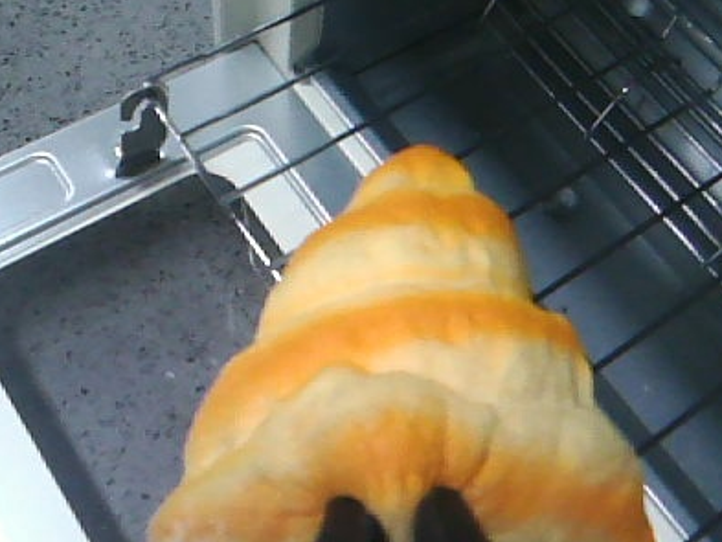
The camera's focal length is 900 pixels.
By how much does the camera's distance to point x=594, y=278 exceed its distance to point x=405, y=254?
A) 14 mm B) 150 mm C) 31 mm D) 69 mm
B
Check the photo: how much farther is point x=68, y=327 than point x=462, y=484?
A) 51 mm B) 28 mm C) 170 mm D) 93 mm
C
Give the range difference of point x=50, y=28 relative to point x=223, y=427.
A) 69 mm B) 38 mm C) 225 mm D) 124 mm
C
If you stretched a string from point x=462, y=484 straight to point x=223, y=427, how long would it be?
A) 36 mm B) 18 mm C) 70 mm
A
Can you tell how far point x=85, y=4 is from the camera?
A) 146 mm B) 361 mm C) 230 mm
B
